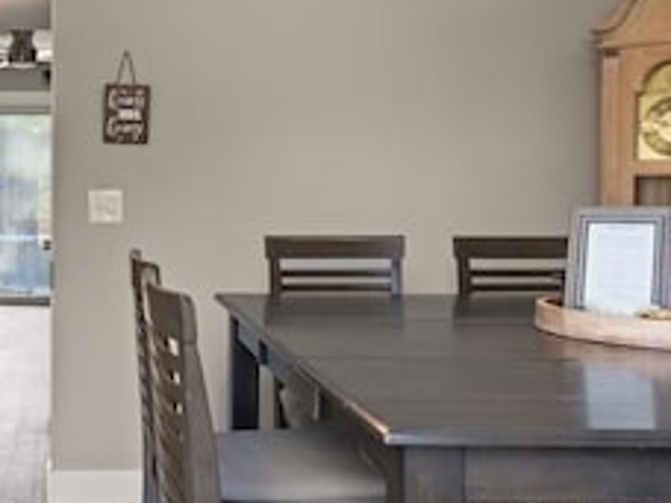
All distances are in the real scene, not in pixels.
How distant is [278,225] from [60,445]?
117 centimetres

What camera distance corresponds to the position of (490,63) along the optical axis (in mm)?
4071

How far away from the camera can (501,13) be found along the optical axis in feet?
13.3

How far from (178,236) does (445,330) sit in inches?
69.4

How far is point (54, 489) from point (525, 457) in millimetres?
2706

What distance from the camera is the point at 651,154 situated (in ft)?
12.6

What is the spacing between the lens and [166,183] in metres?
3.81

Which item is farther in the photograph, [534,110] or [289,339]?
[534,110]

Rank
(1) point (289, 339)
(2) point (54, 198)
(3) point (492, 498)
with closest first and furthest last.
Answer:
(3) point (492, 498) < (1) point (289, 339) < (2) point (54, 198)

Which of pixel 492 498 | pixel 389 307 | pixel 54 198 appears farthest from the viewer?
pixel 54 198

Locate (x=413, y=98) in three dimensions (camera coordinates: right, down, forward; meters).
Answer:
(0.28, -0.59, 4.01)

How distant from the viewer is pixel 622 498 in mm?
1459

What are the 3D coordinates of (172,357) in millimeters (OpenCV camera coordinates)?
(-254, 163, 1563)

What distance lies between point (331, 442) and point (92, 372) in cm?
168

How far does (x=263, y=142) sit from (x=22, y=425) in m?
2.14

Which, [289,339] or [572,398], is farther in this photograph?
[289,339]

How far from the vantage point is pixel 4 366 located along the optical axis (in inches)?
260

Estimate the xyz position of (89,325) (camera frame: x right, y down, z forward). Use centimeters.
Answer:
(-93, 28, 377)

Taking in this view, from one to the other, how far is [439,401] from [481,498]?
6.8 inches

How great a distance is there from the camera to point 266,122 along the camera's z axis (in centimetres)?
389

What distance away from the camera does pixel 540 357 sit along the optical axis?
1967 millimetres

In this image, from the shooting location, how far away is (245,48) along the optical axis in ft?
12.6

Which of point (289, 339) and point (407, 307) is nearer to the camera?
point (289, 339)
